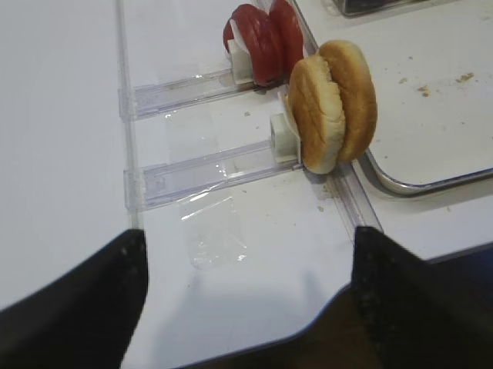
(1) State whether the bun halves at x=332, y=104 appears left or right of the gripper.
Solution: right
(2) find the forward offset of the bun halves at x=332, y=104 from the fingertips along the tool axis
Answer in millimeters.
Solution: 144
